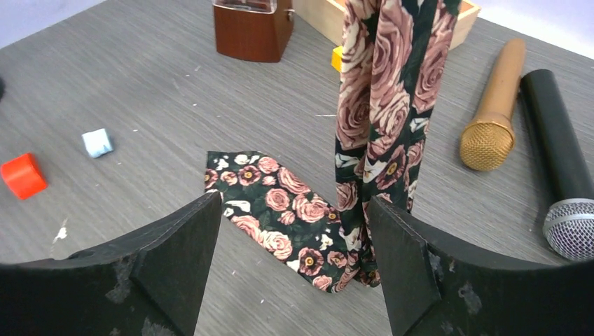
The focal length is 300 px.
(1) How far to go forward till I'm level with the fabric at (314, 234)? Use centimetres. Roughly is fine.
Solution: 5 cm
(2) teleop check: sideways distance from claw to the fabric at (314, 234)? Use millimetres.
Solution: 18 mm to the right
